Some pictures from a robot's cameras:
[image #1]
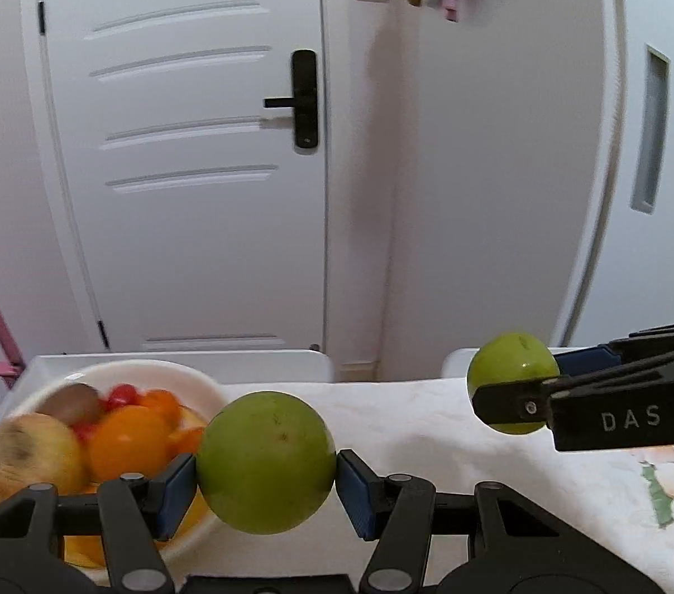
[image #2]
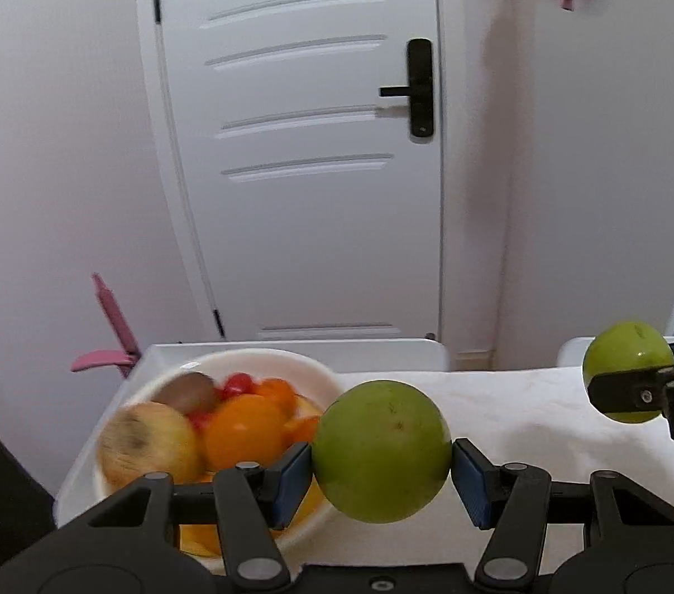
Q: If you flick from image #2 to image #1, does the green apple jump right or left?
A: left
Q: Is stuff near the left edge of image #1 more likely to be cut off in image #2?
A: no
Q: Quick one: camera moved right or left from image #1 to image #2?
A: left
